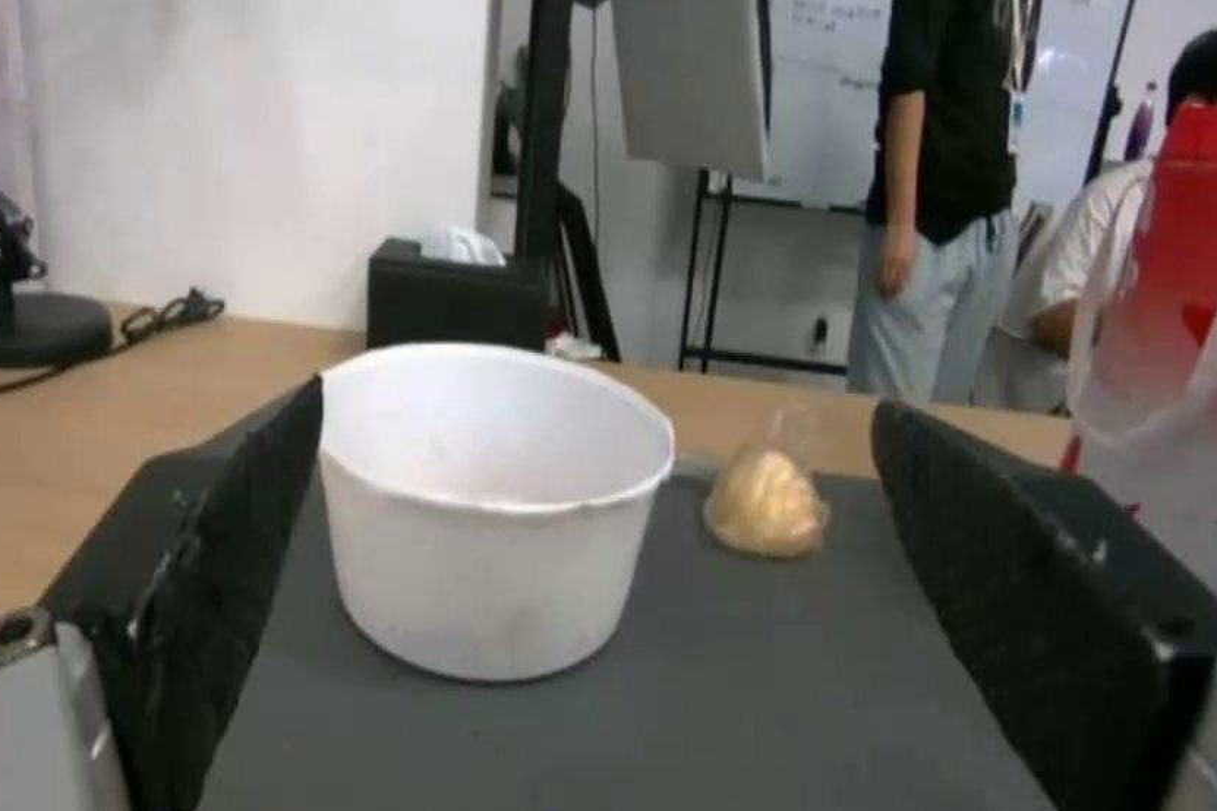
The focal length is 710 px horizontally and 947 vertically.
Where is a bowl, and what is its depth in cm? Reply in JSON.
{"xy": [494, 510], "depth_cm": 34.3}
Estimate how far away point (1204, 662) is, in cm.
7.6
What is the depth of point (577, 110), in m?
2.948
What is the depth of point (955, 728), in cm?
40.2
